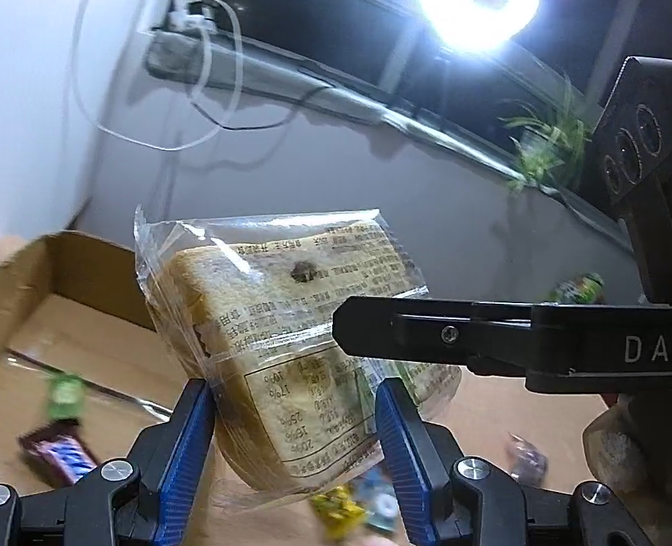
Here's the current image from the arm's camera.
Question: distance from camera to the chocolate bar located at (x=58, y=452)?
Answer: Looks like 177 mm.

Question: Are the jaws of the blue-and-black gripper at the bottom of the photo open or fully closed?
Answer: The gripper's jaws are open, with a gap between them.

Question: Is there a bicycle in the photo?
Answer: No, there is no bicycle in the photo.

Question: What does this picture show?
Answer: A gripper with blue-lined jaws is at a clear-wrapped piece of bread with printed text on its packaging, with another black robotic gripper at the right, a cardboard box at the left and small colorful packets on the surface below.

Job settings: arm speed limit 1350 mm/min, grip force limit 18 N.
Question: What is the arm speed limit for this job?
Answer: The arm speed limit is 1350 mm/min.

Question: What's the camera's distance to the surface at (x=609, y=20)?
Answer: 1397 mm or so.

